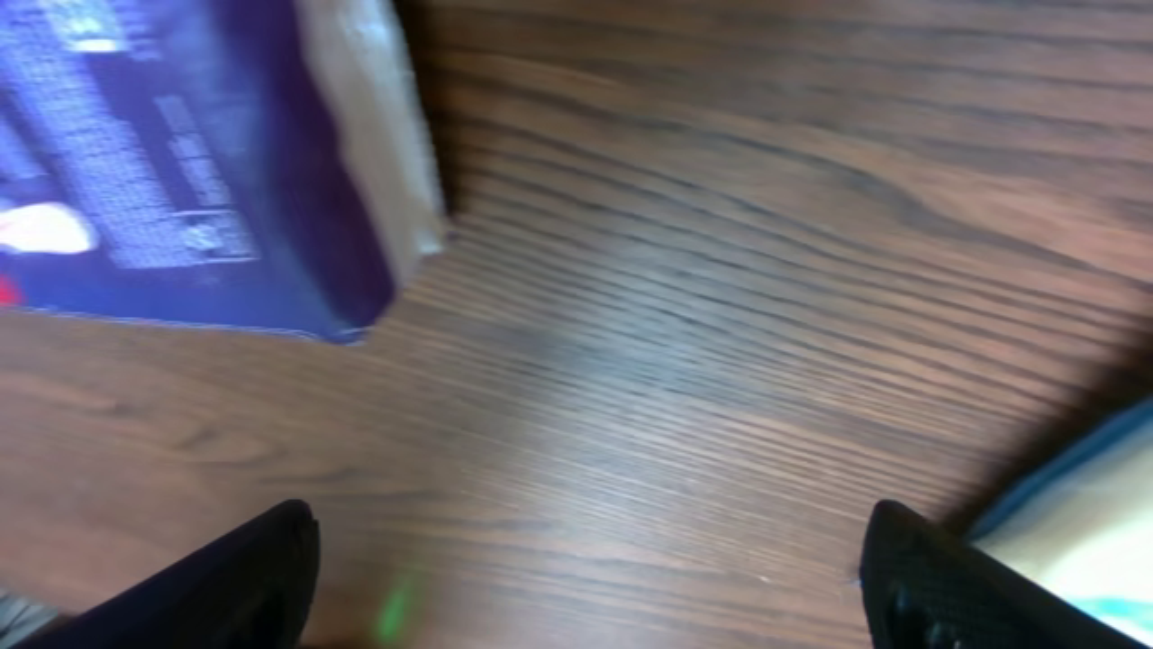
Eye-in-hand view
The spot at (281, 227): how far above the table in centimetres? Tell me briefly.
Relative to the table, the height of the spot at (281, 227) is 5.3 cm.
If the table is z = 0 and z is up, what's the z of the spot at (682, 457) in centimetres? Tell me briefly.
The spot at (682, 457) is 0.0 cm above the table.
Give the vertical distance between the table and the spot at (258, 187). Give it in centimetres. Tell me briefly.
Measured up from the table, the spot at (258, 187) is at 5.4 cm.
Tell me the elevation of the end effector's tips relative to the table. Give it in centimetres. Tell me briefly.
The fingertips are 7.5 cm off the table.
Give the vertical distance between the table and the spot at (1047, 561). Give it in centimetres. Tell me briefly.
The spot at (1047, 561) is 1.6 cm above the table.
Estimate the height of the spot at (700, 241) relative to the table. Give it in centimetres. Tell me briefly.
Measured up from the table, the spot at (700, 241) is at 0.0 cm.
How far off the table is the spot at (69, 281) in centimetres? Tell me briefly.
Measured up from the table, the spot at (69, 281) is at 5.7 cm.
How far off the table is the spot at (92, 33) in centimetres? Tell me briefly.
The spot at (92, 33) is 5.7 cm above the table.
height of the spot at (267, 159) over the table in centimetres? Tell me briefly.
Measured up from the table, the spot at (267, 159) is at 5.3 cm.
